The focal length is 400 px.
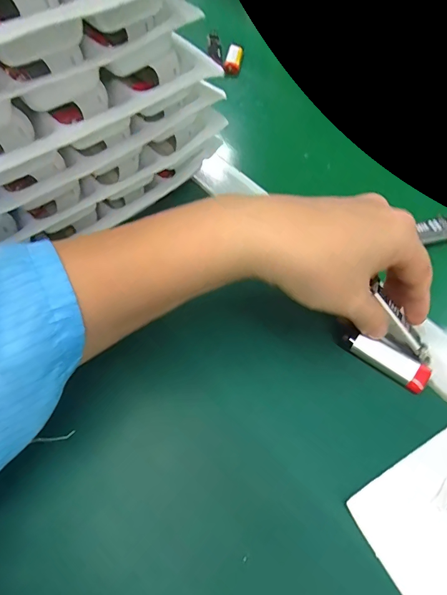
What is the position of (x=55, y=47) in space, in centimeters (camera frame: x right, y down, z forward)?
(-7.9, -11.7, 18.6)

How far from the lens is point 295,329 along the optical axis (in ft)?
0.851

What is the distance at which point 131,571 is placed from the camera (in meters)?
0.223

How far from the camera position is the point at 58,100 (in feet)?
0.676

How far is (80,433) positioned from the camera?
22.8 centimetres

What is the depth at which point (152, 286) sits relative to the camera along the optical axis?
0.183 meters

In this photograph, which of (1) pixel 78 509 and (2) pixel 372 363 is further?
(2) pixel 372 363

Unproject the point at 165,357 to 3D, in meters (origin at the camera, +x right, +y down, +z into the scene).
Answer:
(-0.036, 0.036, 0.243)

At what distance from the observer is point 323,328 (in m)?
0.259

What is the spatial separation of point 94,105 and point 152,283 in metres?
0.126

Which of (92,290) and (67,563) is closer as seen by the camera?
(92,290)

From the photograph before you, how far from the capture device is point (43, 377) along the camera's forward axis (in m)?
0.176

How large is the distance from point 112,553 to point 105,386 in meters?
0.092

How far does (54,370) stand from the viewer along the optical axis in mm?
180

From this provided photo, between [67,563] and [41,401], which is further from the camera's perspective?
[67,563]

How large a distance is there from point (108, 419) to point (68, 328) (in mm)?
81

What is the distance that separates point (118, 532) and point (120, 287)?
0.147 metres

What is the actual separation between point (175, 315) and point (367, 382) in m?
0.132

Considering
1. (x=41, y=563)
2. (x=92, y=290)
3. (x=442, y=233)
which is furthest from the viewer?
(x=442, y=233)

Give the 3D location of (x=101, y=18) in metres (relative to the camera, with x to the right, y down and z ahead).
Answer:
(-0.057, -0.131, 0.185)

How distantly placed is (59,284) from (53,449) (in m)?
0.104

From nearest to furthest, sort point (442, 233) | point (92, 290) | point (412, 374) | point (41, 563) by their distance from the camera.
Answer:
point (92, 290)
point (41, 563)
point (412, 374)
point (442, 233)

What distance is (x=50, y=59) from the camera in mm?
193
